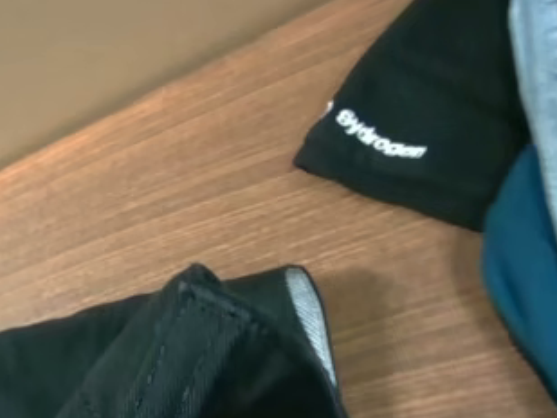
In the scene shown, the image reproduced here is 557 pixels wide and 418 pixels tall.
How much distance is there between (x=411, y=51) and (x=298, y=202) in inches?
4.07

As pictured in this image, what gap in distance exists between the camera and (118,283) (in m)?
0.35

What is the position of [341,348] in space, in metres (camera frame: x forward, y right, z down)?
(0.293, 0.029, 0.068)

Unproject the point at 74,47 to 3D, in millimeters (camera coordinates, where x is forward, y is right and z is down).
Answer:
(367, -132, -106)

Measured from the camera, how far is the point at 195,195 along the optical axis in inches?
14.20

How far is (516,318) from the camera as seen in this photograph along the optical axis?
0.26 m

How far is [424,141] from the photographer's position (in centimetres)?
32.1

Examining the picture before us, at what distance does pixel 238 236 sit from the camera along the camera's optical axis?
338 mm

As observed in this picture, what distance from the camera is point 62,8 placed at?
1.119ft

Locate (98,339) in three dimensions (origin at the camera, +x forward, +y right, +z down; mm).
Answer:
(321, -103, 75)

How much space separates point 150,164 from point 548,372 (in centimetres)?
24.9

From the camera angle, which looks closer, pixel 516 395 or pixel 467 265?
pixel 516 395

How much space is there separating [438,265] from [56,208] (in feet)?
0.81

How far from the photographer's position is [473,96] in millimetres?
325

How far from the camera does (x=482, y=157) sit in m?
0.31

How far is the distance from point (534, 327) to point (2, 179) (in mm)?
359

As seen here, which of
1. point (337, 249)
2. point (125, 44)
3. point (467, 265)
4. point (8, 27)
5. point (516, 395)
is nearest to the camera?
point (516, 395)

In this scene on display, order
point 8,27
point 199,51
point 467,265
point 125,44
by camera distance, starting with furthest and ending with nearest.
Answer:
1. point 199,51
2. point 125,44
3. point 8,27
4. point 467,265

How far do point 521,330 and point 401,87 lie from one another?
0.470 ft

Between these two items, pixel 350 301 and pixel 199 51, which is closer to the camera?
pixel 350 301

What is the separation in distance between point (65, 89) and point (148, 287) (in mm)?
158

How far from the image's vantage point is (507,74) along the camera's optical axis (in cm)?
32.6

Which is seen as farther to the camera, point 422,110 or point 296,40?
point 296,40
